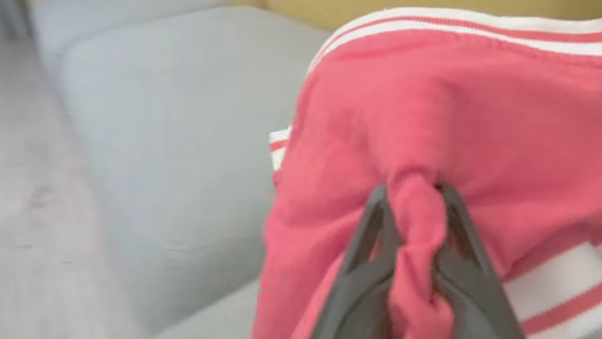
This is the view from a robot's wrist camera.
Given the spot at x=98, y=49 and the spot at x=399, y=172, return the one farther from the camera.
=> The spot at x=98, y=49.
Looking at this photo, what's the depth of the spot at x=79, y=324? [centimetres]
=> Roughly 96.5 cm.
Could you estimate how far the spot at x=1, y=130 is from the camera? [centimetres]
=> Roughly 191.6 cm.
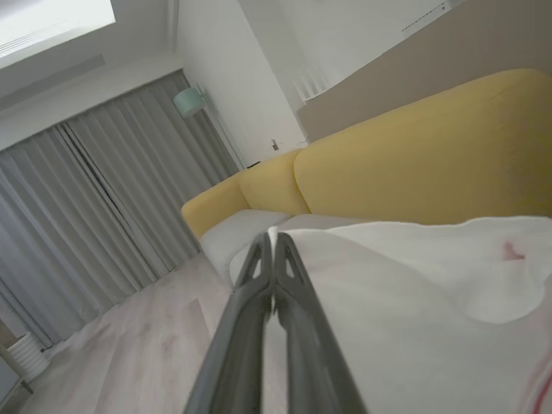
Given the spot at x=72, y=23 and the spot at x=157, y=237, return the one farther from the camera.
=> The spot at x=157, y=237.
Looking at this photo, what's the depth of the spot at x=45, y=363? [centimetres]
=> Roughly 233.5 cm.
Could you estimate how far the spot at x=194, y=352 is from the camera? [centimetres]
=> Roughly 147.9 cm.
